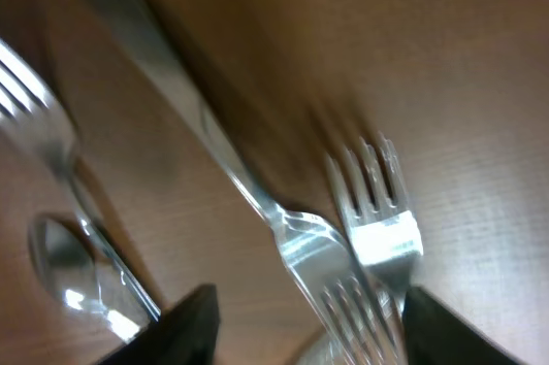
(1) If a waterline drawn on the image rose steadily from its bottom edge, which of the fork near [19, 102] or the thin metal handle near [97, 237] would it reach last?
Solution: The fork
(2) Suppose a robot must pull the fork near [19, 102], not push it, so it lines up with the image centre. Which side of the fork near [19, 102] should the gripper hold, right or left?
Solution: Right
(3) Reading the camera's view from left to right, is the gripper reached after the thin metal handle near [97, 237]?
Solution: Yes
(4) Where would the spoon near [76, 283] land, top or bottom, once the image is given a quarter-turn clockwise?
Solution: Top
